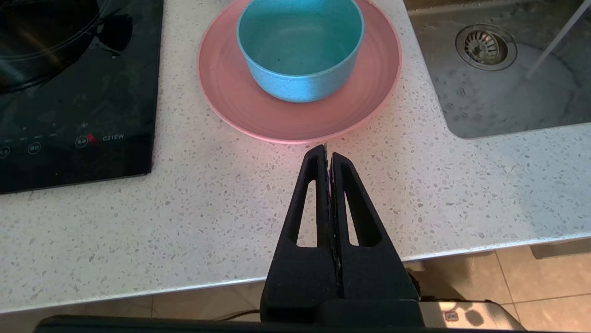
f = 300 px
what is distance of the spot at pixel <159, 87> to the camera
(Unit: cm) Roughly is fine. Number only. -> 31
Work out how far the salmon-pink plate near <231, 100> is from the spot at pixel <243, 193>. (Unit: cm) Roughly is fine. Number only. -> 9
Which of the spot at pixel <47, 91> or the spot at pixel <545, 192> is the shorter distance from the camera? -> spot at pixel <545, 192>
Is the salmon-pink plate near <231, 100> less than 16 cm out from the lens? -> No
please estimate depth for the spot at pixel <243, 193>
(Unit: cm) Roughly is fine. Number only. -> 27
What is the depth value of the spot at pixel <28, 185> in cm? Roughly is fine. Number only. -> 28
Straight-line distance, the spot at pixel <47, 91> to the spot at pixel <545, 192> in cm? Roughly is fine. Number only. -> 49
